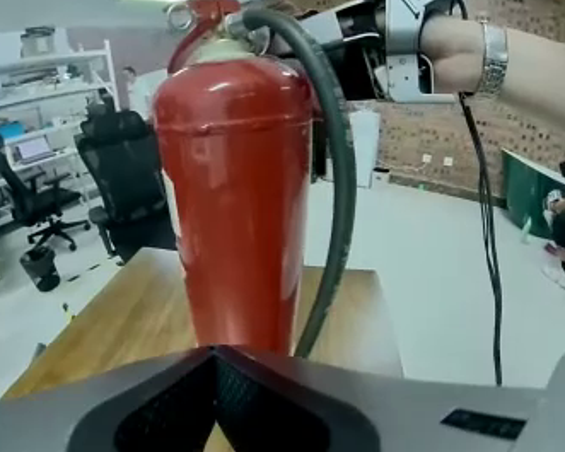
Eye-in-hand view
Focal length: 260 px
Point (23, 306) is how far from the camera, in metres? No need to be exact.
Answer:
1.13 m
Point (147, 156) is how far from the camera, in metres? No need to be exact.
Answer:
1.37 m
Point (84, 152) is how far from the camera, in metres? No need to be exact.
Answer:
1.11 m
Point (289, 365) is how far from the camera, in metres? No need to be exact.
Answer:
0.09 m
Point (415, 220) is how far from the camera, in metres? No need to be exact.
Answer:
2.41 m
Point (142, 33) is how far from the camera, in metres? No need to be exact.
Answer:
3.10 m
